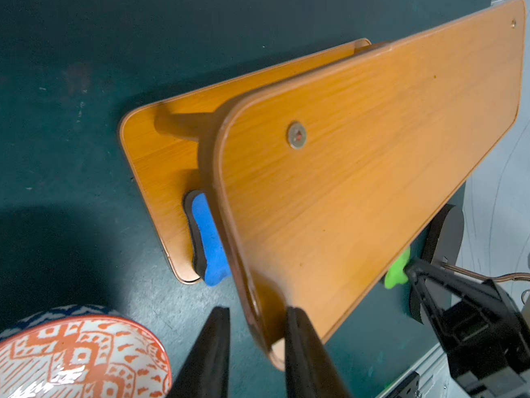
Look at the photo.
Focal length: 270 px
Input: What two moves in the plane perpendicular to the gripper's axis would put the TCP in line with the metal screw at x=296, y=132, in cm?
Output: Right 1.2 centimetres, up 5.8 centimetres
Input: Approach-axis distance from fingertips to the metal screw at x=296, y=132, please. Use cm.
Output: 2.3 centimetres
